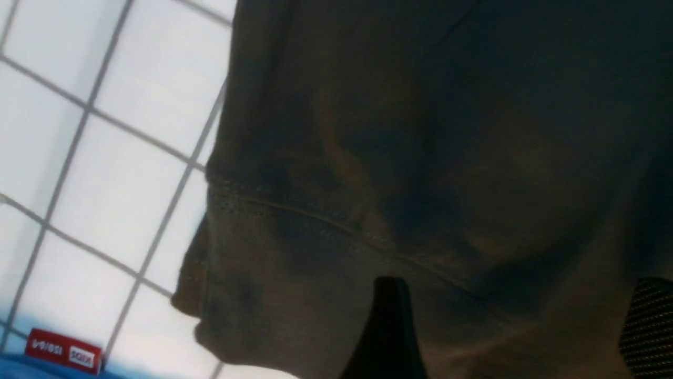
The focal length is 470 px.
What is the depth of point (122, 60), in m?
0.15
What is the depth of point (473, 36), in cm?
12.7
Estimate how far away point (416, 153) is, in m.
0.13
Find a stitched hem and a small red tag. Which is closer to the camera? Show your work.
Stitched hem: at (315, 216), depth ≈ 14.1 cm
Small red tag: at (63, 351), depth ≈ 16.8 cm
Comparison: 14.1 < 16.8
Closer: stitched hem
